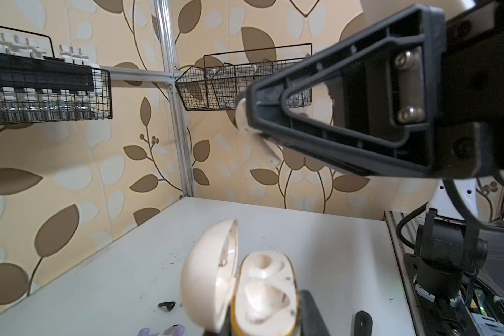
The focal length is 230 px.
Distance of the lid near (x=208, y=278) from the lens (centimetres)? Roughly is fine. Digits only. 7
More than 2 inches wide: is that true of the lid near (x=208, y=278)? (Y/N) N
